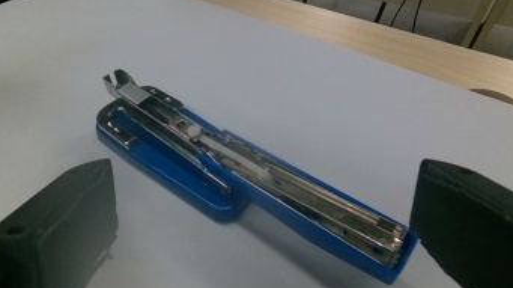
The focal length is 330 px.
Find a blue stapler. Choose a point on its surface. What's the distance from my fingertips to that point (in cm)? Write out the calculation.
Where the fingertips would meet: pixel (258, 169), depth ≈ 11.2 cm
Blue stapler: pixel (214, 169), depth ≈ 18.2 cm
Ahead = object depth - fingertip depth = 18.2 - 11.2 = 7.0 cm
Right of the fingertips ≈ -1.9 cm
Down from the fingertips ≈ 0.4 cm
Total distance = √(ahead² + right² + down²) = √(7.0² + (-1.9)² + 0.4²) = 7.3 cm
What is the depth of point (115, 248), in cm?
18.3
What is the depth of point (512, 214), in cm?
6.6
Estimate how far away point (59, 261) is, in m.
0.063
